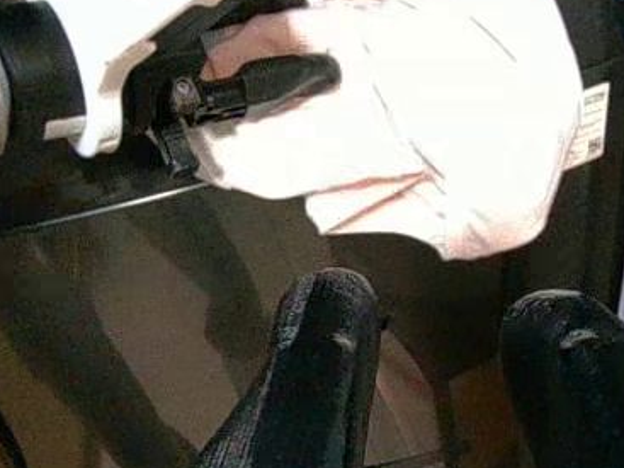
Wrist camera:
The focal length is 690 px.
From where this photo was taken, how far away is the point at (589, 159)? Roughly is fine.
369 mm

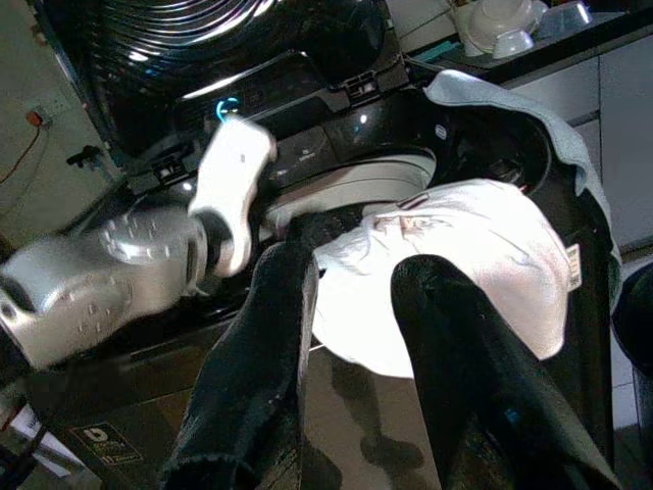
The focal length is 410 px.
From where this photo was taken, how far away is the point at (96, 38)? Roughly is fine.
616 mm

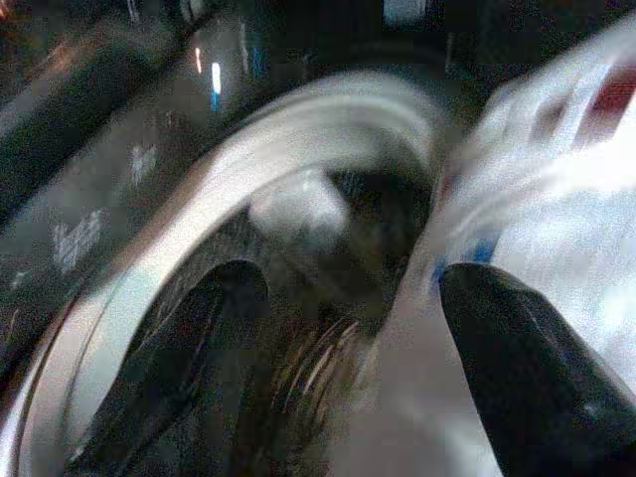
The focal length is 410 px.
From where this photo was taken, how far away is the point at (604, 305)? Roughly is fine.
98 mm

